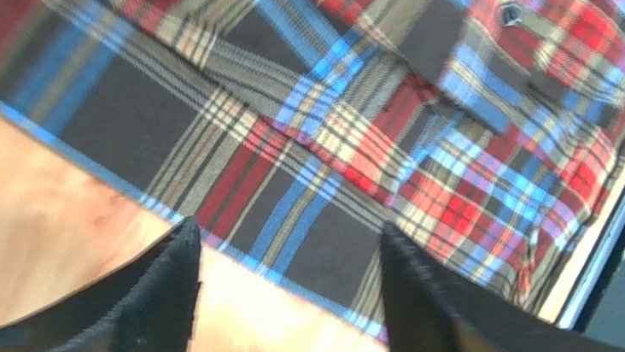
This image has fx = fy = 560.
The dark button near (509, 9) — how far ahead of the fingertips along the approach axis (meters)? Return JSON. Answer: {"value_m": 0.184}
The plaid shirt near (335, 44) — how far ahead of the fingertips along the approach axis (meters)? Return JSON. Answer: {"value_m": 0.141}
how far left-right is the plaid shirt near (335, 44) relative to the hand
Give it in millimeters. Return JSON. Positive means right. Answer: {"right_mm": 21}
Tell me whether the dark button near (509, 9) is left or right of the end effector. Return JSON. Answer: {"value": "right"}
